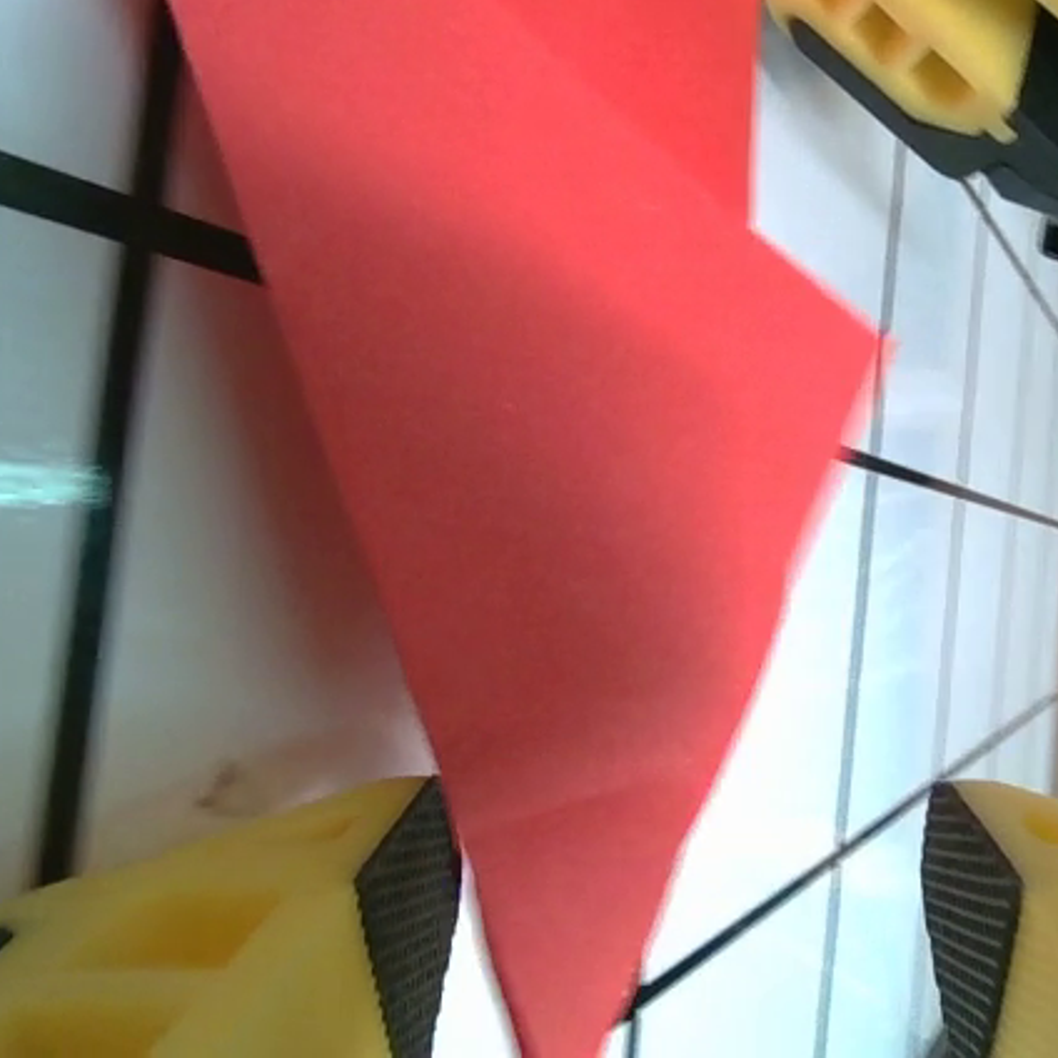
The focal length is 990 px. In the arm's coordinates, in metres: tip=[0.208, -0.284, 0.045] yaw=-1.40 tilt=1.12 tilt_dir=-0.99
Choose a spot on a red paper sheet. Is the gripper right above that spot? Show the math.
Red paper sheet: at (527, 335)
Going straight down, the gripper lands at: (533, 786)
Offset right in the image: about -0.002 m
Offset up in the image: about 0.046 m
Image right, in the arm's axes = (cos(yaw), sin(yaw)) = (cos(-1.40), sin(-1.40)) = (0.170, -0.985)
Image up, in the arm's axes = (-sin(yaw), cos(yaw)) = (0.985, 0.170)
Move = offset right * image right + offset up * image up = -0.002 * (0.170, -0.985) + 0.046 * (0.985, 0.170) = (0.045, 0.010) m
New position = tip + move = (0.208, -0.284) + (0.045, 0.010) = (0.253, -0.274) m
Distance to move = sqrt(0.045^2 + 0.010^2) = 0.046 m
Lined up (within 0.02 m)? 0.046 >= 0.02, so no
